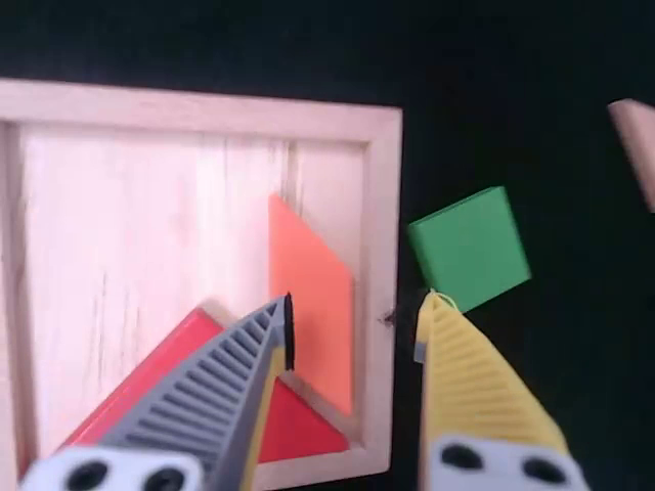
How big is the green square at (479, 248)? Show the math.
Physical span ≈ 3.7 cm
Edge pixels: (424, 274), (517, 231)
Span in pixels = √((517 - 424)² + (274 - 231)²) = 102 px
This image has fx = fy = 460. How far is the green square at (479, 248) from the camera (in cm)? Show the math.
Distance = focal length · physical span / span in pixels = 460 · 3.7 / 102 = 16.7 cm
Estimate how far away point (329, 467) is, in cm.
15.9
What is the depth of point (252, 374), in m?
0.097
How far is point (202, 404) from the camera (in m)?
0.089
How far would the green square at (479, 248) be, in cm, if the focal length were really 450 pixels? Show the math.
Distance = focal length · physical span / span in pixels = 450 · 3.7 / 102 = 16.3 cm
